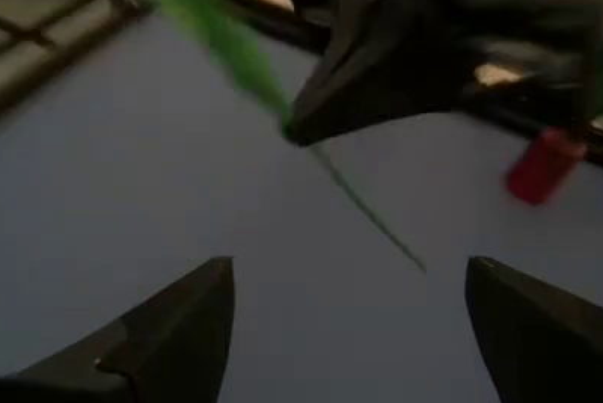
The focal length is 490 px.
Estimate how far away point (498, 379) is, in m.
0.093
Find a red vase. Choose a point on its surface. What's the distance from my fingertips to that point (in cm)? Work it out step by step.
Where the fingertips would meet: pixel (354, 281), depth ≈ 11.0 cm
Red vase: pixel (546, 165), depth ≈ 58.5 cm
Ahead = object depth − fingertip depth = 58.5 − 11.0 = 47.5 cm
Right of the fingertips ≈ 27.5 cm
Down from the fingertips ≈ -5.6 cm
Straight-line distance = √(ahead² + right² + down²) = √(47.5² + 27.5² + (-5.6)²) = 55.2 cm
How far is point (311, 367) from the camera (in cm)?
41.1
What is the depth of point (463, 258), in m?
0.534
